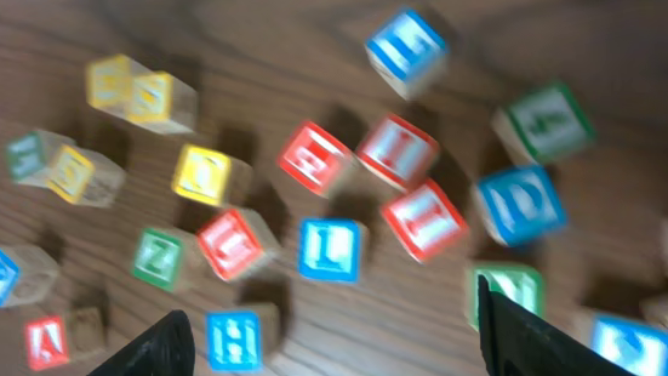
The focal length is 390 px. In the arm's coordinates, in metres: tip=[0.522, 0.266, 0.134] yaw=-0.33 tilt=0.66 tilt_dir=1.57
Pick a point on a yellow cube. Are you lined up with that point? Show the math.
Yellow cube: at (213, 176)
Where the gripper would land if it went straight down: (385, 297)
Gap right in the image ~ -0.094 m
Gap up in the image ~ 0.069 m
Image right, in the arm's axes = (cos(yaw), sin(yaw)) = (cos(-0.33), sin(-0.33)) = (0.946, -0.324)
Image up, in the arm's axes = (-sin(yaw), cos(yaw)) = (0.324, 0.946)
Move = gap right * image right + gap up * image up = -0.094 * (0.946, -0.324) + 0.069 * (0.324, 0.946) = (-0.067, 0.096) m
New position = tip + move = (0.522, 0.266) + (-0.067, 0.096) = (0.455, 0.362) m
Length of the move = sqrt((-0.067)**2 + 0.096**2) = 0.117 m
Lined up (within 0.02 m)? 0.117 >= 0.02, so no
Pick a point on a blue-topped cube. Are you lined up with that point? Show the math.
Blue-topped cube: at (332, 235)
Where the gripper would land if it went straight down: (385, 297)
Gap right in the image ~ -0.023 m
Gap up in the image ~ 0.033 m
Image right, in the arm's axes = (cos(yaw), sin(yaw)) = (cos(-0.33), sin(-0.33)) = (0.946, -0.324)
Image up, in the arm's axes = (-sin(yaw), cos(yaw)) = (0.324, 0.946)
Move = gap right * image right + gap up * image up = -0.023 * (0.946, -0.324) + 0.033 * (0.324, 0.946) = (-0.011, 0.039) m
New position = tip + move = (0.522, 0.266) + (-0.011, 0.039) = (0.511, 0.305) m
Length of the move = sqrt((-0.011)**2 + 0.039**2) = 0.041 m
Lined up (within 0.02 m)? 0.041 >= 0.02, so no
